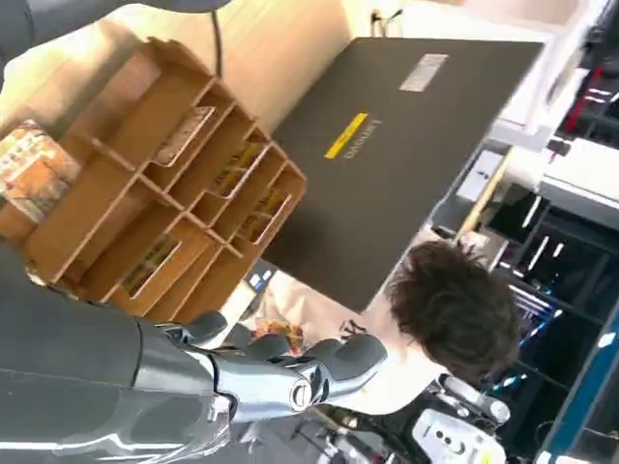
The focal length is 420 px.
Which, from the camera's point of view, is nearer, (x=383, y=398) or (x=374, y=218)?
(x=374, y=218)

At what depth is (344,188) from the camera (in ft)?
1.459

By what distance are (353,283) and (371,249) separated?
0.121 feet

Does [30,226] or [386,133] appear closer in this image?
[30,226]

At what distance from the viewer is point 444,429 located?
1.921 metres

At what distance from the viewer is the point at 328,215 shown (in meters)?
0.433

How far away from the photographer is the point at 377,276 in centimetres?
37.2

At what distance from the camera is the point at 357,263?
388 mm

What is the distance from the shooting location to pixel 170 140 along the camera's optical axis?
0.305m

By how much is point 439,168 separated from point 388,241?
0.090 meters

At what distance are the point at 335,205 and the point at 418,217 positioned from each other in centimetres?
8.7

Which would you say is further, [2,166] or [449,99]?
[449,99]

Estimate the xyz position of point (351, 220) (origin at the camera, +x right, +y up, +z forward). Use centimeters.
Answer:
(4.0, 1.1, 41.8)

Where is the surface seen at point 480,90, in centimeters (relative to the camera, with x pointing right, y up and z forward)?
(17.5, 14.6, 44.8)

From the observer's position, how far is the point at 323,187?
45.8 centimetres

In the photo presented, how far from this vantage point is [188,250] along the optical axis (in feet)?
1.190

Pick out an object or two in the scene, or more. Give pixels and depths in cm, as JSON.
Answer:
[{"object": "card", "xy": [22, 168], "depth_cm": 29.0}]

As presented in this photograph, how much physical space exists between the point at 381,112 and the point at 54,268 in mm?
371
